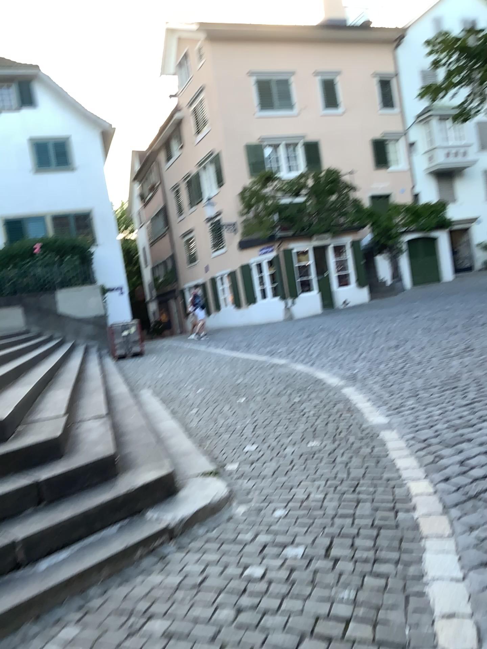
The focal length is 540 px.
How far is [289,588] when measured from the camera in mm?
2305

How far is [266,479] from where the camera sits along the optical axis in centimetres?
367

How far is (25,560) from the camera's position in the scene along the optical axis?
2.64 metres

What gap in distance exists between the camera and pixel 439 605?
6.82ft

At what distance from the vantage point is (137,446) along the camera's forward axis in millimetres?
4191

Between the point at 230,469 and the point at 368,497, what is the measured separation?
1126 mm

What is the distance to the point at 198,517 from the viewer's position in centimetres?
311

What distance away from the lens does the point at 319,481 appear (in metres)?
3.50

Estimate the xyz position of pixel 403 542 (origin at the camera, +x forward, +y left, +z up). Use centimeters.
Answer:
(260, -77, -108)

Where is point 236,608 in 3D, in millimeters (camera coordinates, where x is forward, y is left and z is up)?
(2209, 26, -1185)

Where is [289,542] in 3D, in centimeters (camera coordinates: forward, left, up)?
(272, -24, -113)

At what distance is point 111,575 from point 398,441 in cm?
237

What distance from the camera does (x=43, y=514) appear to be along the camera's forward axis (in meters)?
2.89

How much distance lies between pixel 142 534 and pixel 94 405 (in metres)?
2.33

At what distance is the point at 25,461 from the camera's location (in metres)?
3.36

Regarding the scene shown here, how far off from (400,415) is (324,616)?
9.34 feet
